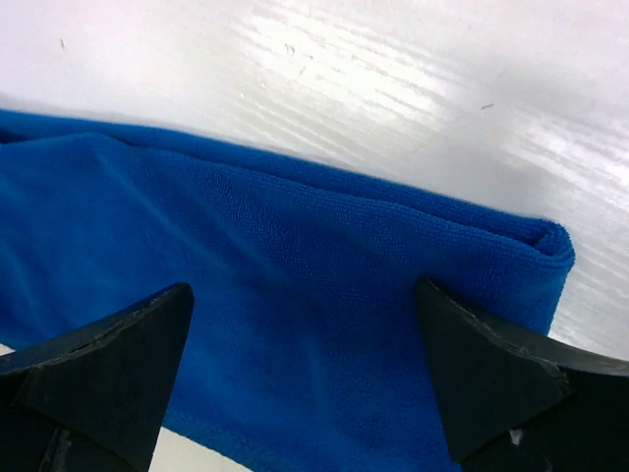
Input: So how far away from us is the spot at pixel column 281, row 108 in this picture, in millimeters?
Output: 151 mm
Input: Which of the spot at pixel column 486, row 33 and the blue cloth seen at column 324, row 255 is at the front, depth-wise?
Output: The spot at pixel column 486, row 33
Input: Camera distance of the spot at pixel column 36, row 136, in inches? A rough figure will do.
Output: 8 in
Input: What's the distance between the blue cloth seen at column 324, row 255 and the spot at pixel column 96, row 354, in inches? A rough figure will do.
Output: 3 in
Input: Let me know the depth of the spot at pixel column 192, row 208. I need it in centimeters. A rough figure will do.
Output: 17 cm
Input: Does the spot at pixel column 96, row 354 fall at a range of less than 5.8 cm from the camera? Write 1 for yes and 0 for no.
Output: 0
